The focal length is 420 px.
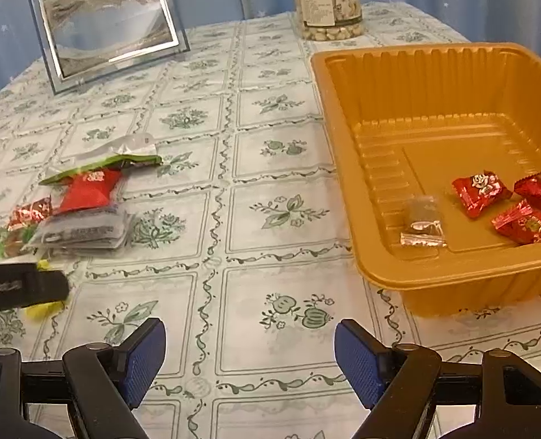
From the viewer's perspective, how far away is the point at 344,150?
0.754 feet

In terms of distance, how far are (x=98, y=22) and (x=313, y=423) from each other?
61.3 centimetres

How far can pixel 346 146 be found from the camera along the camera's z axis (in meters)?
0.232

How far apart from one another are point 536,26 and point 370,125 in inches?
29.15

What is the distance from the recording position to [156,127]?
0.431 meters

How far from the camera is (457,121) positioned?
1.188 ft

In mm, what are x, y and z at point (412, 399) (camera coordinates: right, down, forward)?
(27, 34, 72)

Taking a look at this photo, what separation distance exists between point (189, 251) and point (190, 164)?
115mm

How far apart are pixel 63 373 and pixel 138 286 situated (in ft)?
0.606

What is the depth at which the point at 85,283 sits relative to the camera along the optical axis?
267 mm

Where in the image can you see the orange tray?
(466, 282)

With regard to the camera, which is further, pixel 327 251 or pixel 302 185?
pixel 302 185

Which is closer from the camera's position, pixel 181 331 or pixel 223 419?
pixel 223 419

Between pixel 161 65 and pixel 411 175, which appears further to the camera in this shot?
pixel 161 65

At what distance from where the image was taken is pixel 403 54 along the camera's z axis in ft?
1.144

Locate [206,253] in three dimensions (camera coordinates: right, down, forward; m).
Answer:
(-0.042, 0.022, 0.274)

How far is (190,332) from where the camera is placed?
0.742 feet

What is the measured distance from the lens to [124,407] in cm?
6.7
